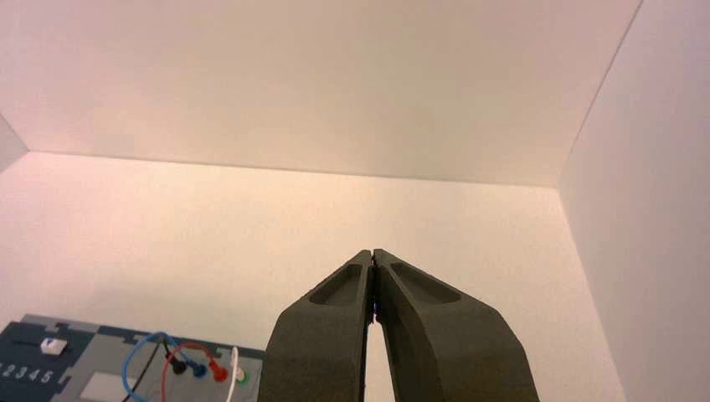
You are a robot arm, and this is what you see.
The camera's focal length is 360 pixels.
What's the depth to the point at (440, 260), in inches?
approx. 21.6 inches

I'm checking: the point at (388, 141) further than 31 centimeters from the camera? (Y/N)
Y

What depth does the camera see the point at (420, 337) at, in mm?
approx. 75 millimeters

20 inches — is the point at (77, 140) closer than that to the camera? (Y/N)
N

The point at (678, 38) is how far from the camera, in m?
approx. 0.380 meters

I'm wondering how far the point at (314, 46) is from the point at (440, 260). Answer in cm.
approx. 38.0 centimeters

